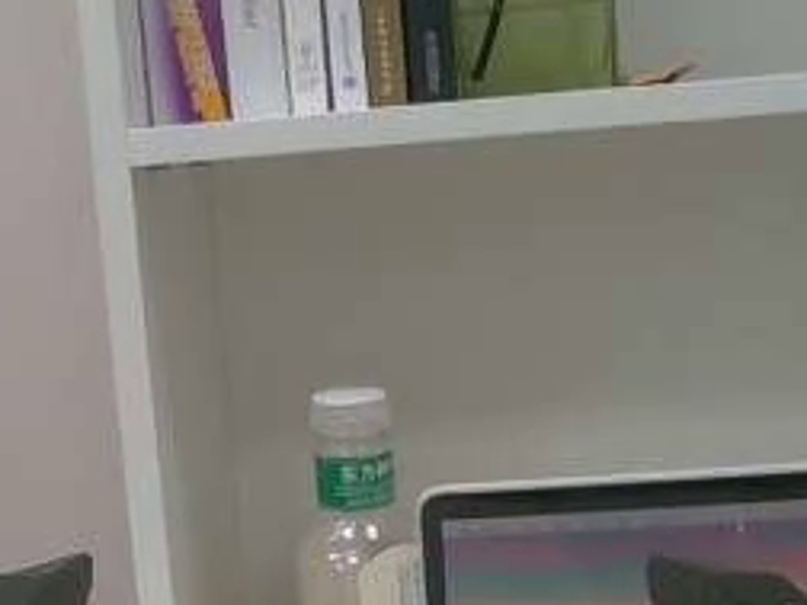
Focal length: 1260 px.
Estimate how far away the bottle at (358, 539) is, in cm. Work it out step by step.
True size ≈ 4.9 cm
Edge pixels: (305, 539), (401, 539)
Size in pixels = 401 - 305 = 96 px
Depth = focal length * true size / size in pixels = 1260 * 4.9 / 96 = 64.3 cm
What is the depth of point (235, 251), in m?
0.849
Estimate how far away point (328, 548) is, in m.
0.638
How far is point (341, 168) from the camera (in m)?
0.837
